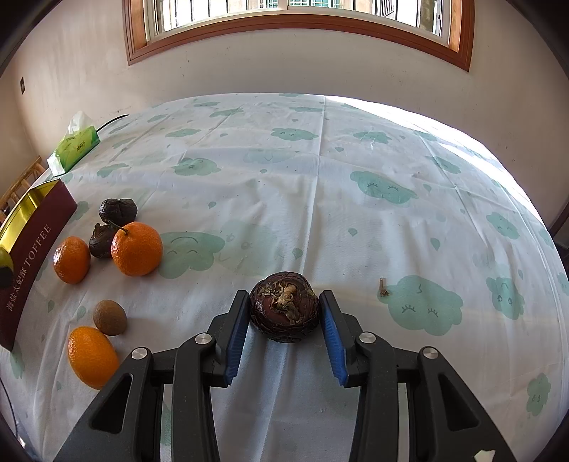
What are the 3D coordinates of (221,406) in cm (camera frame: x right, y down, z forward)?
(-3.2, 8.5, 8.7)

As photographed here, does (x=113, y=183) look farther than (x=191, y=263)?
Yes

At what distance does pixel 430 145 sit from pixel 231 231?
355mm

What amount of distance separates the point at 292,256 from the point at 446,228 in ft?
0.495

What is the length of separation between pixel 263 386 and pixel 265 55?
0.939 m

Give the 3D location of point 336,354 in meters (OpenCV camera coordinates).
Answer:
(0.021, 0.045, 0.077)

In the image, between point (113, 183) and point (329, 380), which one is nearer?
point (329, 380)

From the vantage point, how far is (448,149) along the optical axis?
11.43 inches

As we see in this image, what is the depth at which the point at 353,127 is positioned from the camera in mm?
302

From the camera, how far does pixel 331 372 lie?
0.099 metres

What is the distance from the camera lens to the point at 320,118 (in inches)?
12.71

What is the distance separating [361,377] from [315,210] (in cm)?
13.4

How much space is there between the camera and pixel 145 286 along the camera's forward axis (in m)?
0.131

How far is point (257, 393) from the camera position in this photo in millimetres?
92

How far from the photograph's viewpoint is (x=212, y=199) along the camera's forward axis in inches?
7.39

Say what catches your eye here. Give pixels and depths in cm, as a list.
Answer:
- dark wrinkled fruit [285, 306]: 10.2 cm

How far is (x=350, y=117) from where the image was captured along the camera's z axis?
0.336 meters

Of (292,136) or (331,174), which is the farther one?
(292,136)
